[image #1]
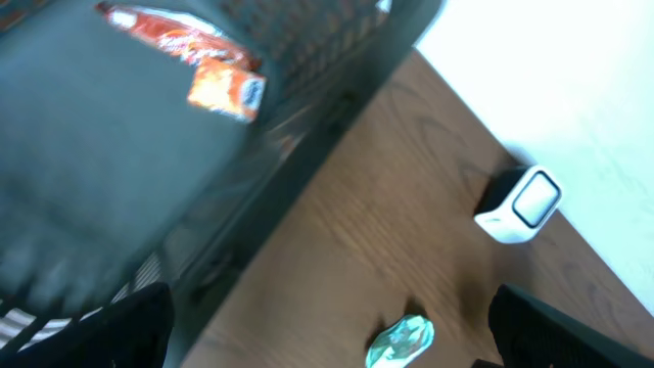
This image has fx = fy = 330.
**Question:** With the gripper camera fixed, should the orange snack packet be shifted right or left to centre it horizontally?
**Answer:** right

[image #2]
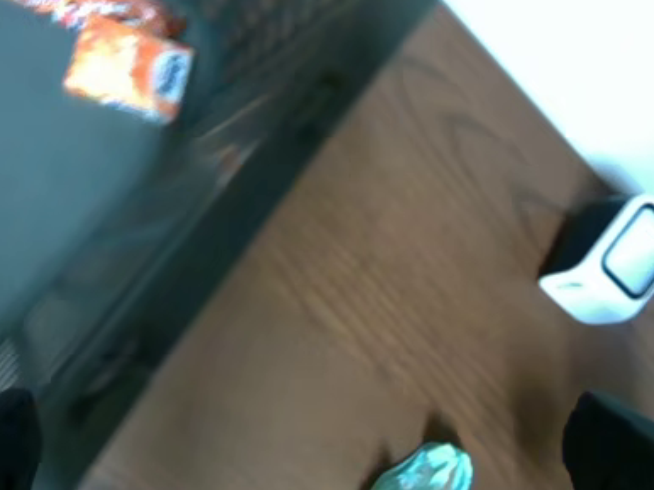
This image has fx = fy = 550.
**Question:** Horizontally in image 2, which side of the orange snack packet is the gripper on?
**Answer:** right

